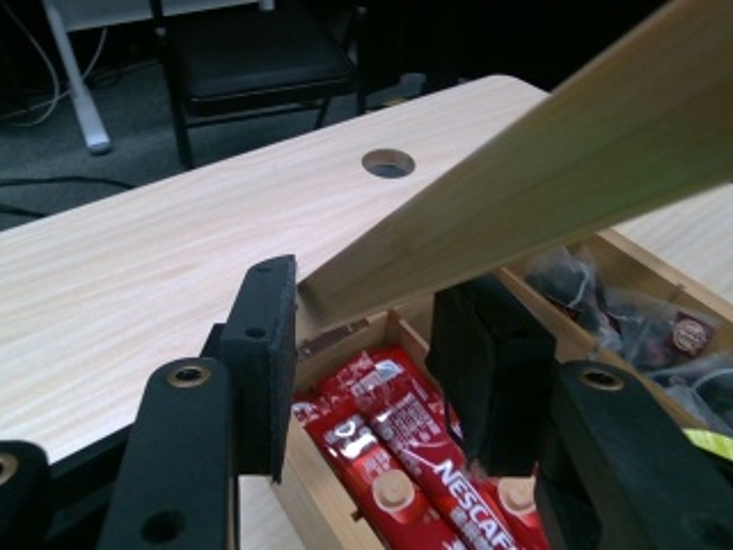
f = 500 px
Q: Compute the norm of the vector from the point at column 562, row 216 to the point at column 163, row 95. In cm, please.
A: 207.8 cm
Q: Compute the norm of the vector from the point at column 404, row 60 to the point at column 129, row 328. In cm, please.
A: 160.7 cm
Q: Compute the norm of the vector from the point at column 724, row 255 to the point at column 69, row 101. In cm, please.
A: 203.2 cm
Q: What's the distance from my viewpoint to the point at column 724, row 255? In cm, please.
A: 40.7 cm
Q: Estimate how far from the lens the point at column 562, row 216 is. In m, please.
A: 0.051 m
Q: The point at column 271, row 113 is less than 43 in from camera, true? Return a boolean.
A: false
